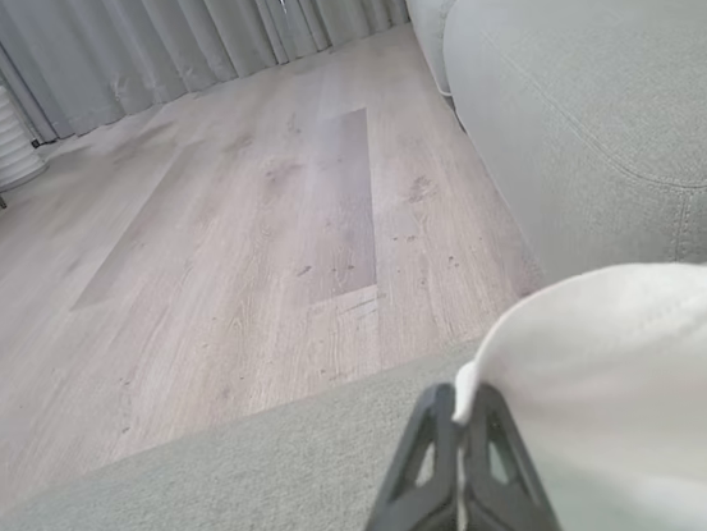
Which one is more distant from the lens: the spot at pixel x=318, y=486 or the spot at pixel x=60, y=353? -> spot at pixel x=60, y=353
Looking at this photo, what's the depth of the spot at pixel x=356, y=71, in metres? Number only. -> 2.69
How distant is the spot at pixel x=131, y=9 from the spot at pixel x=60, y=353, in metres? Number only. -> 2.51
